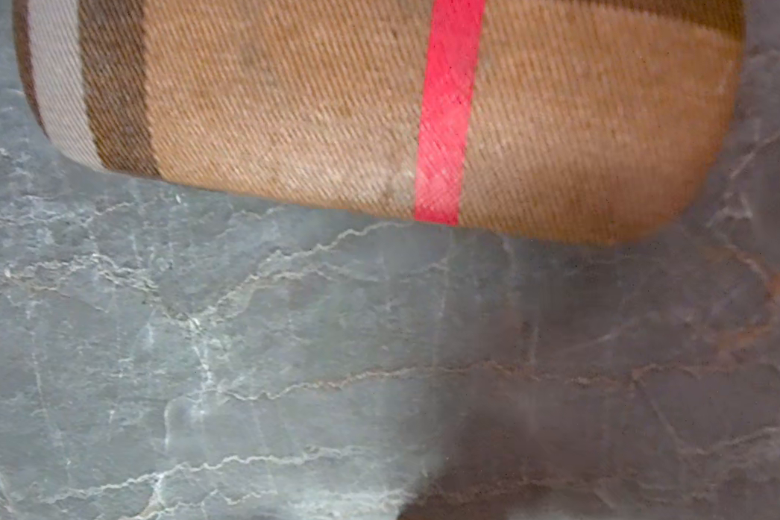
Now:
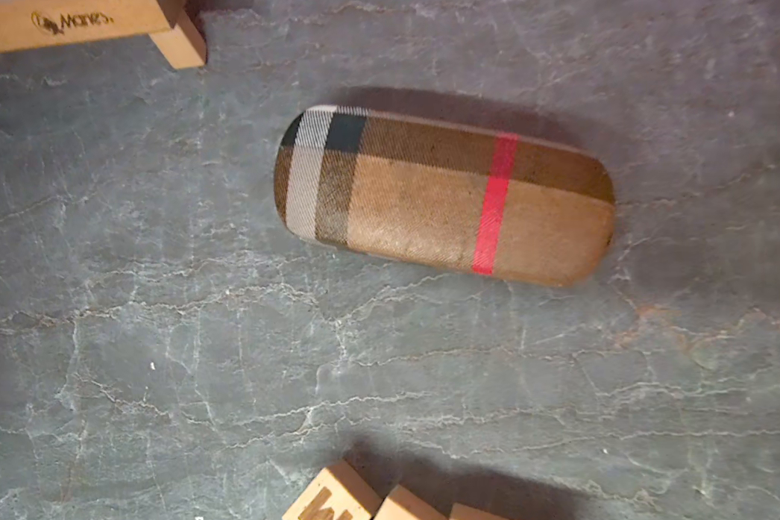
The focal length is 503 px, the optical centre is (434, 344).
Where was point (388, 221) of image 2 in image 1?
[226, 119]
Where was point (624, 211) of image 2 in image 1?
[747, 70]
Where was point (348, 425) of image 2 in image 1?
[223, 505]
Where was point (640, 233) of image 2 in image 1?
[778, 116]
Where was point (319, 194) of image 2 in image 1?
[85, 68]
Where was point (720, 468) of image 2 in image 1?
out of view
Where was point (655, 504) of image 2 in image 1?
out of view
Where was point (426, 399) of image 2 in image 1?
[356, 460]
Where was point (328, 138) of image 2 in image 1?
out of view
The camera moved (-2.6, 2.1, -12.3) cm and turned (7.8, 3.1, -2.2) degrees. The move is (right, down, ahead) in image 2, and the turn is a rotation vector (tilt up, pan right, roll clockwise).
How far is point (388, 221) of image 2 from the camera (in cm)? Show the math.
In image 1: (226, 119)
Lens distortion: small, but non-square pixels can throw off triangulation
Depth: about 23.0 cm
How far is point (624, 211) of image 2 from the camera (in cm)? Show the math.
In image 1: (747, 70)
Lens distortion: small, but non-square pixels can throw off triangulation
Depth: about 25.3 cm
